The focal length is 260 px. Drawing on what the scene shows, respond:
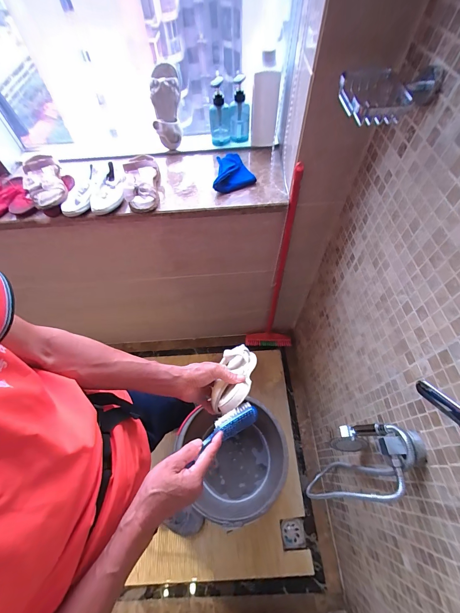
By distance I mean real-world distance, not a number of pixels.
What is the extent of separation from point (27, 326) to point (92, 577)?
0.314 metres

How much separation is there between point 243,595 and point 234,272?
3.833 ft

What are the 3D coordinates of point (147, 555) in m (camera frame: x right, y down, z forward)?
(-0.311, 0.939, 0.997)

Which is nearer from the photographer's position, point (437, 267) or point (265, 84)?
point (437, 267)

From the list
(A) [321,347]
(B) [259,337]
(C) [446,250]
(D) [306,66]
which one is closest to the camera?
(C) [446,250]

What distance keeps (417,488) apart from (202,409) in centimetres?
49.1

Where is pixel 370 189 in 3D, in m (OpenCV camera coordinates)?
(0.307, -0.256, 0.578)

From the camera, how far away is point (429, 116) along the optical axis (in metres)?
0.407

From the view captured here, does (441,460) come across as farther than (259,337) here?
No

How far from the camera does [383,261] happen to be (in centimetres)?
56.5

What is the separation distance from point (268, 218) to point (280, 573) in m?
1.245

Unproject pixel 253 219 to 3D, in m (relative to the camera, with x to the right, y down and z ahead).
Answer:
(0.070, -0.252, 0.769)

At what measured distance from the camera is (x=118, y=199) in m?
0.689

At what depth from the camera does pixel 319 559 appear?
969mm

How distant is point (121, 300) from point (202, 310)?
37.1 cm

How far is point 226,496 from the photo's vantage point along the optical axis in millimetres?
714

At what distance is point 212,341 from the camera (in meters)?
1.476

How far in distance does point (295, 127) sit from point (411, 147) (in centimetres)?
28.9

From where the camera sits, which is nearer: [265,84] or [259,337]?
[265,84]

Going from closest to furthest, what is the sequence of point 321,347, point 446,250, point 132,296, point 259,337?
1. point 446,250
2. point 321,347
3. point 132,296
4. point 259,337

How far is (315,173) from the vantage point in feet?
2.148

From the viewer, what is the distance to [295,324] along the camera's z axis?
1.291m

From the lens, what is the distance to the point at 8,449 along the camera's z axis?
0.216 metres
